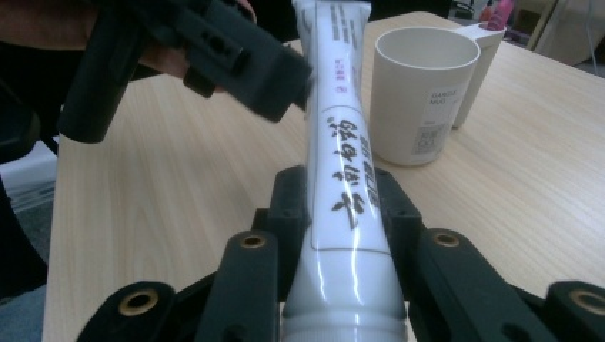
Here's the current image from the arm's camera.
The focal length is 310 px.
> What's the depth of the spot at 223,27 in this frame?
~3.7 in.
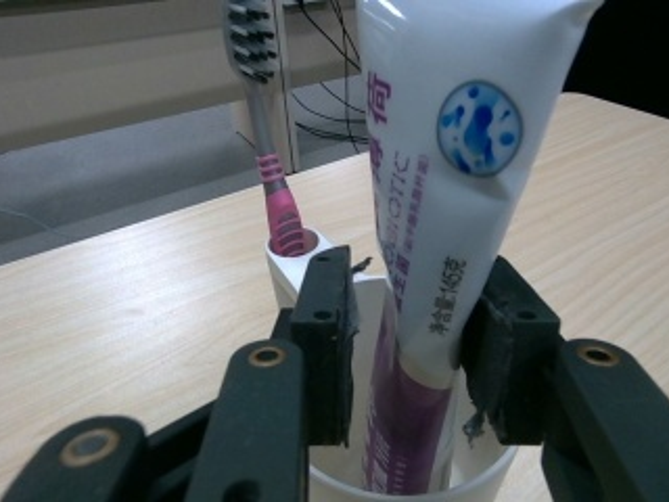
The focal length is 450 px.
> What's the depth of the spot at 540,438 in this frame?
~3.0 in.
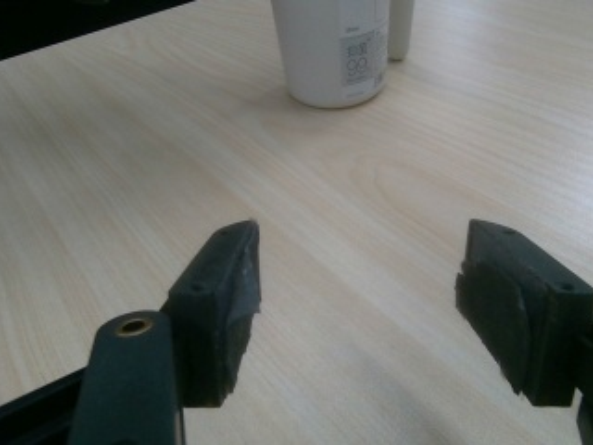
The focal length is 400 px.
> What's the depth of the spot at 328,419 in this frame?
~5.0 in.
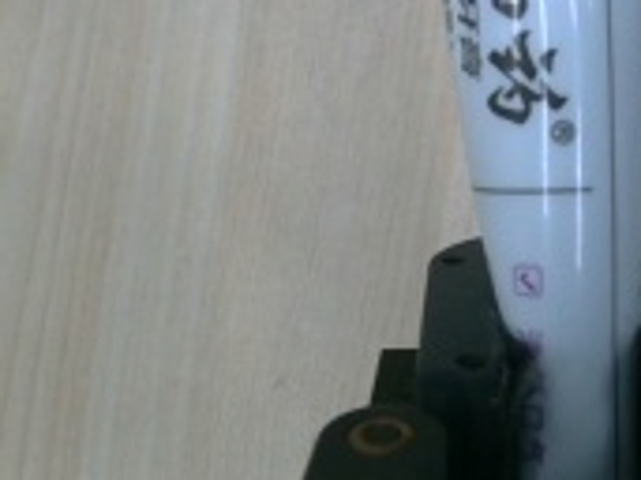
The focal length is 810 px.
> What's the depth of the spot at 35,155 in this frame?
~6.8 in.
